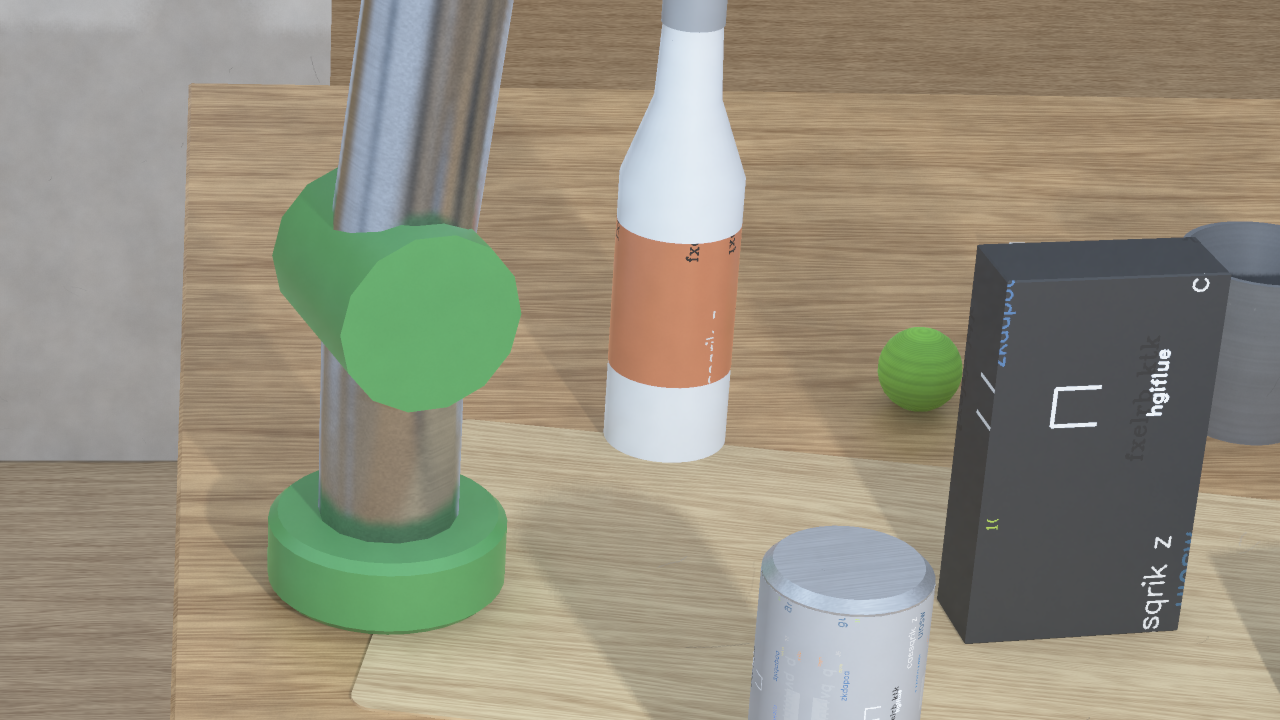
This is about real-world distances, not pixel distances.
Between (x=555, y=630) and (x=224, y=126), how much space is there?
624 mm

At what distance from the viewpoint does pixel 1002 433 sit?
1.334m

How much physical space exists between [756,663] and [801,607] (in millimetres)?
44

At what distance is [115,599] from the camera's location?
2.723m

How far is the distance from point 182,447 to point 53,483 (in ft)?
4.729

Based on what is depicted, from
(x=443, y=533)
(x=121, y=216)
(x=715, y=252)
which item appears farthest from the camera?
(x=121, y=216)

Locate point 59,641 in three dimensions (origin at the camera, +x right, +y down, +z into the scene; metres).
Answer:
(-0.490, 0.238, 2.653)

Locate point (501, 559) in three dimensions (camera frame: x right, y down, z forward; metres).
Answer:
(-0.061, 0.088, 1.380)

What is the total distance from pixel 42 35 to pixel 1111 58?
1.827m

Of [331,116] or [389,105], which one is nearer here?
[389,105]

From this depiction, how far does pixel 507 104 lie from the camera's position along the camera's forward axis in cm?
195.6

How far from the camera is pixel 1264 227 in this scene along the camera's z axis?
1602 mm

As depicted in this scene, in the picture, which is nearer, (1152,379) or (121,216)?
(1152,379)

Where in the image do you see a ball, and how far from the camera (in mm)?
[920,369], 1565 mm

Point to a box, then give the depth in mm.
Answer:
(1080, 437), 1344 mm

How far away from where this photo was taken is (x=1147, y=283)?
51.92 inches

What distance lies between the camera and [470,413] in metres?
1.559

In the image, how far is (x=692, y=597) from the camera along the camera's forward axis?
140.1cm

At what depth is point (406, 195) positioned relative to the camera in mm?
1291
